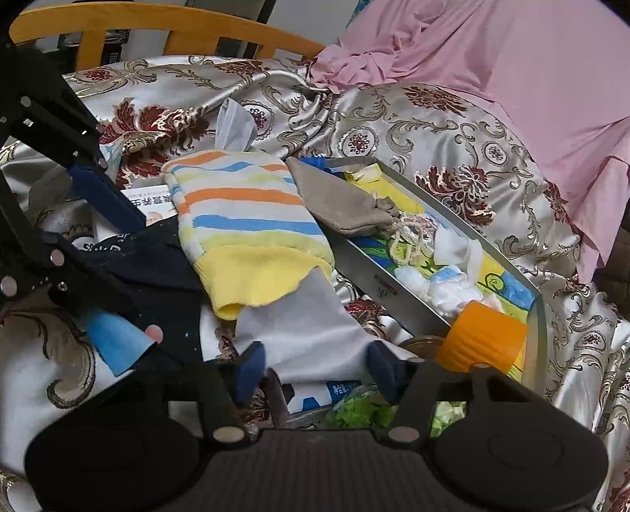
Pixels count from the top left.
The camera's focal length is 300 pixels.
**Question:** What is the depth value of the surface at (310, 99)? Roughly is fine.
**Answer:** About 55cm.

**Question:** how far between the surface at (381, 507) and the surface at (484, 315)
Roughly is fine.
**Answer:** About 13cm.

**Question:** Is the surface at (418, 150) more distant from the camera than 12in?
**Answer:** Yes.

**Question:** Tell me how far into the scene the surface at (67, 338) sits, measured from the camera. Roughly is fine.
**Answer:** About 11cm.

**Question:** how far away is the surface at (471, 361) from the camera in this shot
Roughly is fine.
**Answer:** About 13cm.

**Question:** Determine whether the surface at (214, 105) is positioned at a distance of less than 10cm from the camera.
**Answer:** No.

